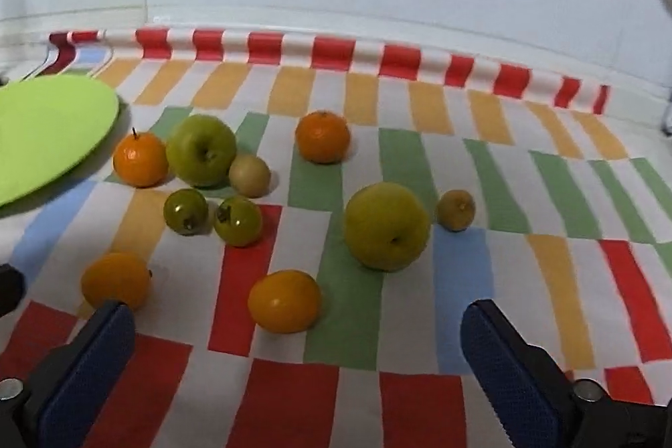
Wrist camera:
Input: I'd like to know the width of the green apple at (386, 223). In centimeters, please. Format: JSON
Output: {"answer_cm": 4.7}
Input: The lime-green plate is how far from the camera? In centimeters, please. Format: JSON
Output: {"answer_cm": 31.2}
